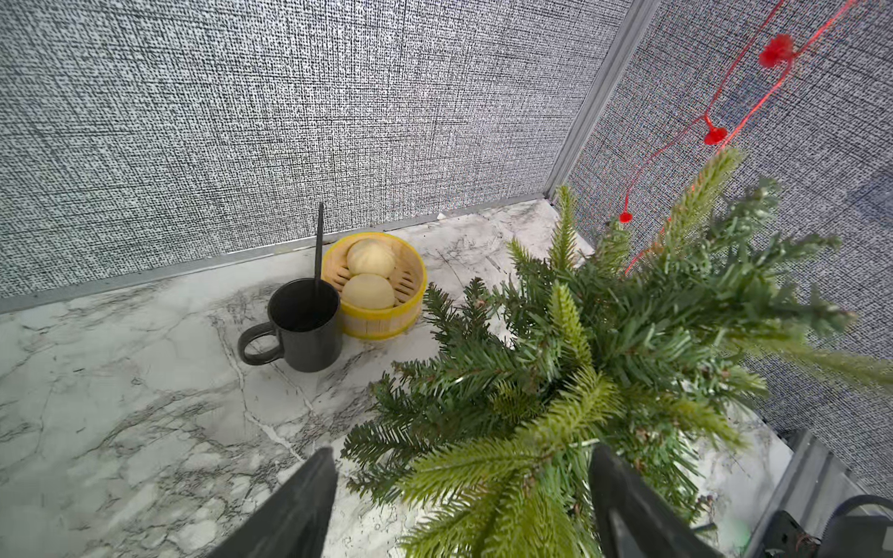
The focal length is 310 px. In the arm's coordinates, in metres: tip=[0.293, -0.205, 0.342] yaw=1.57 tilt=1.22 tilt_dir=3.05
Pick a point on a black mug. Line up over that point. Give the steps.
Black mug: at (302, 310)
Spot straight below the gripper: (378, 550)
Gap right in the picture ≈ -0.142 m
Gap up in the picture ≈ 0.228 m
Picture right, in the arm's axes = (cos(yaw), sin(yaw)) = (cos(1.57), sin(1.57)) = (0.001, 1.000)
Picture up, in the arm's axes = (-sin(yaw), cos(yaw)) = (-1.000, 0.001)
Move = gap right × picture right + gap up × picture up = -0.142 × (0.001, 1.000) + 0.228 × (-1.000, 0.001) = (-0.228, -0.142) m
New position = tip + move = (0.293, -0.205) + (-0.228, -0.142) = (0.065, -0.347) m
Length of the move = √((-0.228)² + (-0.142)²) = 0.269 m
Lined up to begin with (within 0.02 m)? 0.269 ≥ 0.02, so no
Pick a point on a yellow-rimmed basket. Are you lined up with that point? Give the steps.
Yellow-rimmed basket: at (367, 324)
Spot straight below the gripper: (378, 550)
Gap right in the picture ≈ -0.057 m
Gap up in the picture ≈ 0.235 m
Picture right, in the arm's axes = (cos(yaw), sin(yaw)) = (cos(1.57), sin(1.57)) = (0.001, 1.000)
Picture up, in the arm's axes = (-sin(yaw), cos(yaw)) = (-1.000, 0.001)
Move = gap right × picture right + gap up × picture up = -0.057 × (0.001, 1.000) + 0.235 × (-1.000, 0.001) = (-0.235, -0.057) m
New position = tip + move = (0.293, -0.205) + (-0.235, -0.057) = (0.058, -0.262) m
Length of the move = √((-0.235)² + (-0.057)²) = 0.242 m
Lined up (within 0.02 m)? 0.242 ≥ 0.02, so no
